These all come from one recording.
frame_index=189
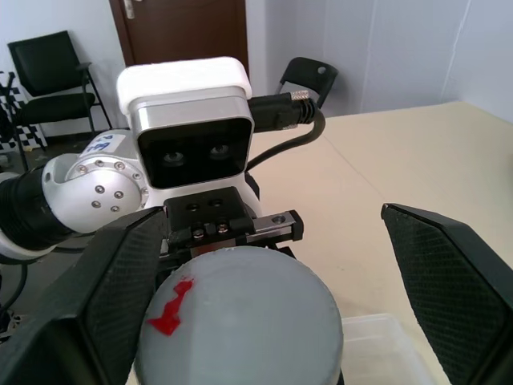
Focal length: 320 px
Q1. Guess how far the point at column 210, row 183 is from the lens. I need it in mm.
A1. 147 mm.

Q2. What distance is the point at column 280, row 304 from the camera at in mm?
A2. 78 mm.

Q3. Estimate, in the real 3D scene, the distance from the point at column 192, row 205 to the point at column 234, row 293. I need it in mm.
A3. 69 mm.

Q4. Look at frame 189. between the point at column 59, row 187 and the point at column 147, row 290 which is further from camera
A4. The point at column 59, row 187.

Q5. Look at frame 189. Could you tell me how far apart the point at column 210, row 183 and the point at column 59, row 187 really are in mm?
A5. 120 mm.

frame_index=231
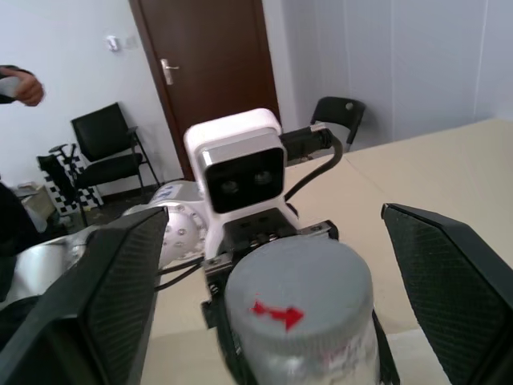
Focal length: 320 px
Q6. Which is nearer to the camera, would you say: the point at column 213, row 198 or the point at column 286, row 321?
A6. The point at column 286, row 321.

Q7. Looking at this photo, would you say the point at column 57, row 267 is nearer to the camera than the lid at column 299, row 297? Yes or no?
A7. No.

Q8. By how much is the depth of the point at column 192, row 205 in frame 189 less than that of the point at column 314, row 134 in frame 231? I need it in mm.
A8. 37 mm.

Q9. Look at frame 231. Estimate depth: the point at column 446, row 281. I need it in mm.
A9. 71 mm.

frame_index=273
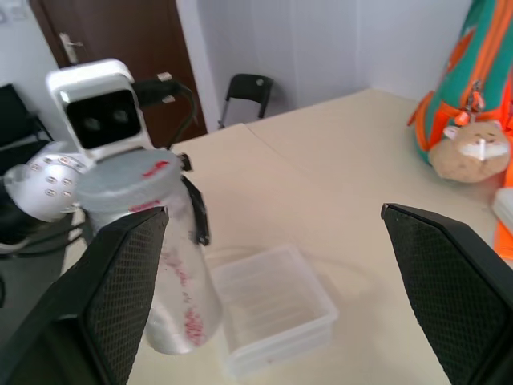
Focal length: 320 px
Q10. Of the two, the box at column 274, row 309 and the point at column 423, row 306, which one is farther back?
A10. The box at column 274, row 309.

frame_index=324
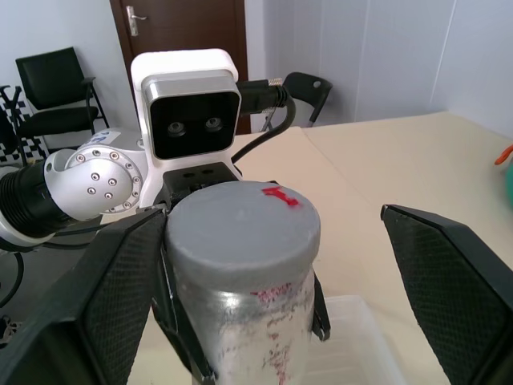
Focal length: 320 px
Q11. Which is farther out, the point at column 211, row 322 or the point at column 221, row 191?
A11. The point at column 221, row 191.

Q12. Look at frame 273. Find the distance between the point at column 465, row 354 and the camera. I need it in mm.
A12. 64 mm.

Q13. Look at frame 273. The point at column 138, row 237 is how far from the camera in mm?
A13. 79 mm.

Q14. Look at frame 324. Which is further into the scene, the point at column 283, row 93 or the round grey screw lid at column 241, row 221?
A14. The point at column 283, row 93.

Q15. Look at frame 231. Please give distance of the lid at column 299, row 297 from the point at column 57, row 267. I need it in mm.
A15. 268 mm.

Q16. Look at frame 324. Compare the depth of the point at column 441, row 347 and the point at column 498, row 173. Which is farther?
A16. The point at column 498, row 173.

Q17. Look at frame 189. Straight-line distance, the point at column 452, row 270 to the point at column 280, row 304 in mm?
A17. 39 mm.

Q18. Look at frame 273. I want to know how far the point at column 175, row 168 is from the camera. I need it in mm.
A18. 172 mm.

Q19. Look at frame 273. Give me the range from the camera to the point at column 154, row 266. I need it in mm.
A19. 90 mm.

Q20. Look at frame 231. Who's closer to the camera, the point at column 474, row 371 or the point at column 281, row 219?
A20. The point at column 474, row 371.

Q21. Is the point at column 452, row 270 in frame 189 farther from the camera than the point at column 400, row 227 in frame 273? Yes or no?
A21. No.

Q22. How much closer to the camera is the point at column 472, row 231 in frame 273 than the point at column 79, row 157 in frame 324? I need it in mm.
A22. 148 mm.

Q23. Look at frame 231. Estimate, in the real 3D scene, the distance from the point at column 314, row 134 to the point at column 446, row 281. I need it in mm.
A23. 121 mm.

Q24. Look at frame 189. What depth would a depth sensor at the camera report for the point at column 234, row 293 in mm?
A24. 80 mm.

